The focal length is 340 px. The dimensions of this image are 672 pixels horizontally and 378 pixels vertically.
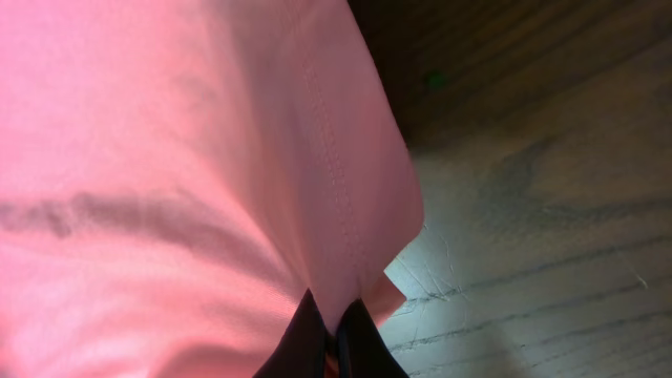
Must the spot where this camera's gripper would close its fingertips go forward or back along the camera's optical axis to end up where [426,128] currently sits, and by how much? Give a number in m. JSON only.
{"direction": "forward", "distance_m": 0.052}

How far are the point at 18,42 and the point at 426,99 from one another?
0.659ft

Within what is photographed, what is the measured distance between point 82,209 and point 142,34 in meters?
0.106

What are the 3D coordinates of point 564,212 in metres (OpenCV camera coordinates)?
(0.099, 0.011, 0.145)

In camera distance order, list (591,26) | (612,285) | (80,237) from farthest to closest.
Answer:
(80,237)
(612,285)
(591,26)

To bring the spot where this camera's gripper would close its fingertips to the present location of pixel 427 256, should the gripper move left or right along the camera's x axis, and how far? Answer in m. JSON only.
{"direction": "right", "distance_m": 0.045}

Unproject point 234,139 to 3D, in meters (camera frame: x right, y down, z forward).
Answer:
(-0.048, -0.024, 0.166)

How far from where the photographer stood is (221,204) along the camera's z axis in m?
0.173

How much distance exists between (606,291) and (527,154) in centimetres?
7.2

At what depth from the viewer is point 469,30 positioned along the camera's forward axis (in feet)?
0.443

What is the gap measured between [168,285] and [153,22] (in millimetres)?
136

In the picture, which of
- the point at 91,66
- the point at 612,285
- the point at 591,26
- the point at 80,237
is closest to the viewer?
the point at 591,26

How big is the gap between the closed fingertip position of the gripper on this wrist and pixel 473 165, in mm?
92

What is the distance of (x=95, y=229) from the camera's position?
7.63 inches

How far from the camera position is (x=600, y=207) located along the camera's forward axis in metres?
0.142

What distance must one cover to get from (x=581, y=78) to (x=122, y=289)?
254 mm

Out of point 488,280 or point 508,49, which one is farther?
point 488,280

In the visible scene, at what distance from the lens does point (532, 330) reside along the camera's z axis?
0.160 m

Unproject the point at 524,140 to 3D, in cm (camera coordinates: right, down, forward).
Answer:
(8.0, -2.0, 14.1)

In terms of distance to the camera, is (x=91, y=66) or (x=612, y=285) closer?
(x=612, y=285)

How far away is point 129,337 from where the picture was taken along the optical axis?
206mm

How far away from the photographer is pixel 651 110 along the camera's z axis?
0.426 ft

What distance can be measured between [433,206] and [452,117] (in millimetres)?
40

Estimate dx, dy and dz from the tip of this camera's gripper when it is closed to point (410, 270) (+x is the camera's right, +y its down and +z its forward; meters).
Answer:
(0.037, 0.005, 0.070)

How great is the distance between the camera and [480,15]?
0.133 metres

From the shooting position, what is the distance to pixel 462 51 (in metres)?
0.137

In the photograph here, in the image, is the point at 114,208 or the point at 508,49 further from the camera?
the point at 114,208
